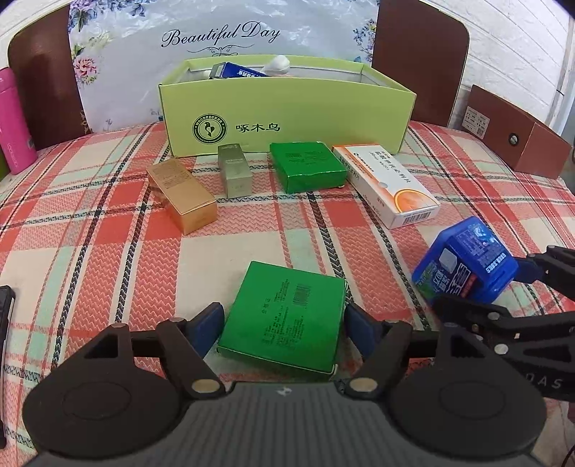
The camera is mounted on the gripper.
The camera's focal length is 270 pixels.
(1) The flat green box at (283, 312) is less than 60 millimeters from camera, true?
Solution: no
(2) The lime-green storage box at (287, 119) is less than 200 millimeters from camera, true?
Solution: no
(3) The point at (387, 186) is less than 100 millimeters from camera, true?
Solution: no
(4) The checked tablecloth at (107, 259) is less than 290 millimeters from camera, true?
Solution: yes
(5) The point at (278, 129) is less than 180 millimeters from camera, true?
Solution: no
